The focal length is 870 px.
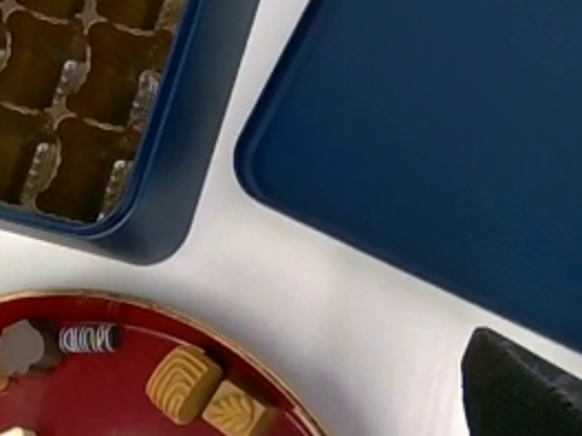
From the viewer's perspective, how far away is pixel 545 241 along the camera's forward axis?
0.338 metres

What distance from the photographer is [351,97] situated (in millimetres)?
375

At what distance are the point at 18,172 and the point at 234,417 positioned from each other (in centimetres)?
15.3

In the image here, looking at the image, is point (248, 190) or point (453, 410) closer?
point (453, 410)

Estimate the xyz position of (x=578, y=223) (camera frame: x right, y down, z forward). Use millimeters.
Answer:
(108, 2, 337)

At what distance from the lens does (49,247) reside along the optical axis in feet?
1.298

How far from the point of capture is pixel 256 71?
0.390m

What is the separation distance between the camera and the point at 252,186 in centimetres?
37.3

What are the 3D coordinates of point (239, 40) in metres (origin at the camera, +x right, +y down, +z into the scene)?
(-0.024, -0.079, 0.386)

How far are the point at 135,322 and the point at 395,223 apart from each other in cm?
11.6

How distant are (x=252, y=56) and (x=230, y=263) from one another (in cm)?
9.6

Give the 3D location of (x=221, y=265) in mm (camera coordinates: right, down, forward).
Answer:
(-30, 21, 371)

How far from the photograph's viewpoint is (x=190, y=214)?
1.237 ft

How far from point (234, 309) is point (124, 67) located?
0.375ft

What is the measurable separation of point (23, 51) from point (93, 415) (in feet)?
0.538

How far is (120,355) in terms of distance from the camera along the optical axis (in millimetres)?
367

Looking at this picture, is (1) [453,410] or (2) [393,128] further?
(2) [393,128]

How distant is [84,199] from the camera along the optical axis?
36.4cm

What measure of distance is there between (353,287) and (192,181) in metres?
0.083

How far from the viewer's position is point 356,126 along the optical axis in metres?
0.371
